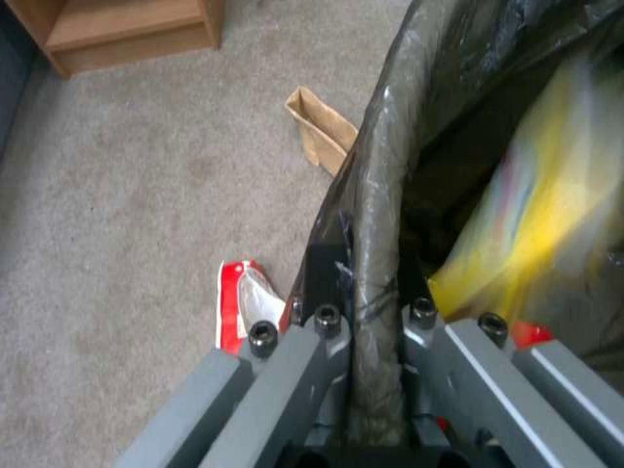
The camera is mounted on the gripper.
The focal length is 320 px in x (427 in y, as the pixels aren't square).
estimated depth of the point at (71, 449): 18.0 in.
the point at (117, 166) camera distance: 25.4 in.
depth of the point at (50, 257): 23.1 in.
Euclidean distance the point at (71, 449) to the point at (206, 192): 14.1 in.
true distance the point at (255, 42) to the point at (50, 257): 20.8 in.
measured distance the point at (117, 166) to the point at (164, 145): 4.0 in.
the point at (206, 192) depth value: 23.2 in.
